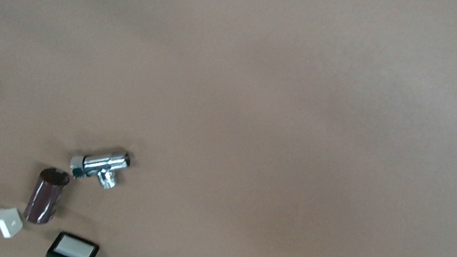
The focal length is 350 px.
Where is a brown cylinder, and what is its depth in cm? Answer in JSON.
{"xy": [52, 179], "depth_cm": 38.1}
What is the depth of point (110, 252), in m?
0.453
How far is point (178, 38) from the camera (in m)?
0.344
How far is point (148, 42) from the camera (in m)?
0.344
